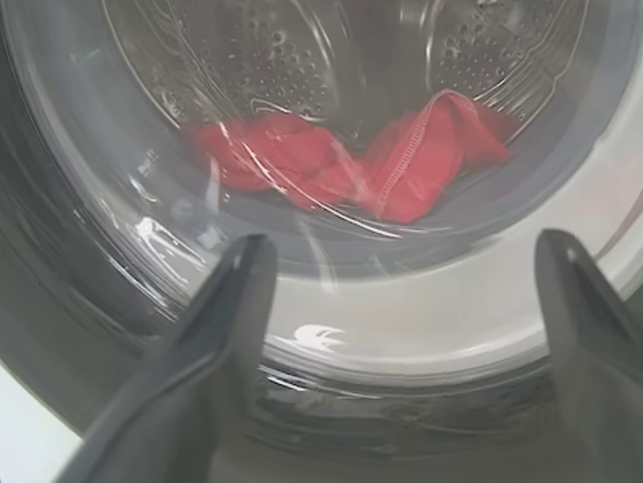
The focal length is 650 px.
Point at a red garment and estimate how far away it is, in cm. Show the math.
Location: (276, 150)
Edge pixels: (221, 181), (504, 147)
Span in pixels = sqrt((504 - 221)^2 + (181 - 147)^2) = 285 px
True span ≈ 18.6 cm
Distance = focal length * true span / span in pixels = 650 * 18.6 / 285 = 42.4 cm
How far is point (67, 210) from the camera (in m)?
0.359
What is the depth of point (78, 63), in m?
0.348
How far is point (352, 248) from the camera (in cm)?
40.7
